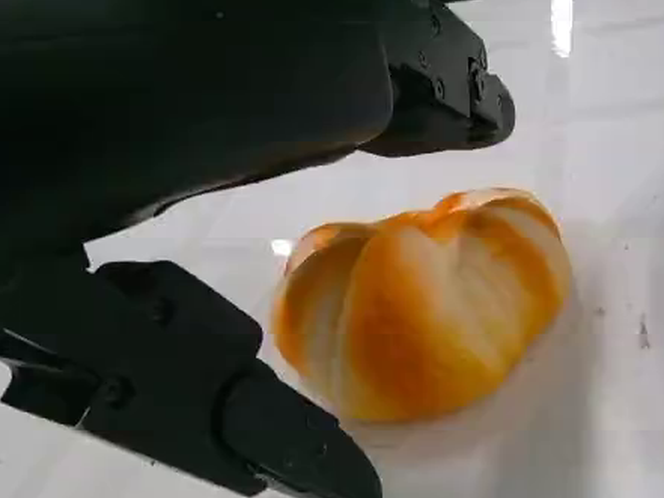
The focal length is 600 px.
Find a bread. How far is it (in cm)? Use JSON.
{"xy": [410, 312], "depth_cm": 16.5}
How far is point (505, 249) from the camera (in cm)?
18.3
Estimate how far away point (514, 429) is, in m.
0.181
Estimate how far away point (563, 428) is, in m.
0.177
